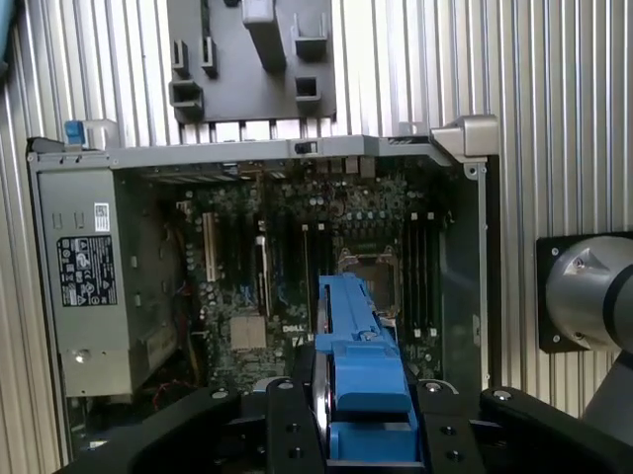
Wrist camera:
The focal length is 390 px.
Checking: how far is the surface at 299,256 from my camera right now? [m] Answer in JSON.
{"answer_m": 0.490}
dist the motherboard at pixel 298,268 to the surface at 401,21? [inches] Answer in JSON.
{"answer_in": 13.5}
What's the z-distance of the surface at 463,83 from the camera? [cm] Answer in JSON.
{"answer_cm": 49.8}
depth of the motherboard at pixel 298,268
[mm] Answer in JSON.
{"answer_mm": 492}
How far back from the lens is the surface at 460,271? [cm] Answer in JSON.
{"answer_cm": 42.9}
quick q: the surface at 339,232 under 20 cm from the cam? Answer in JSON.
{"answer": false}
